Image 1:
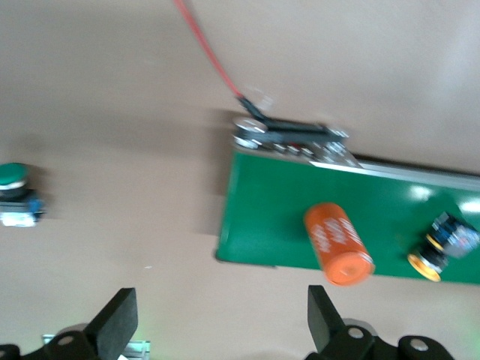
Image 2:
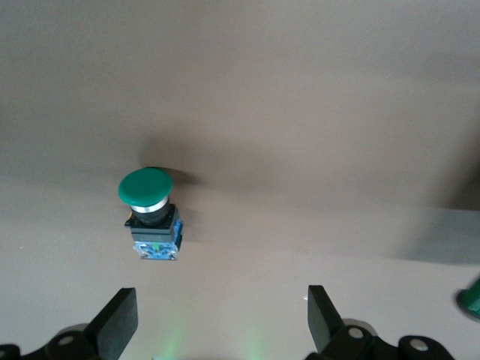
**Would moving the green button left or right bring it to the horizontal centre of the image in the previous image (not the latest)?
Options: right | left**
right

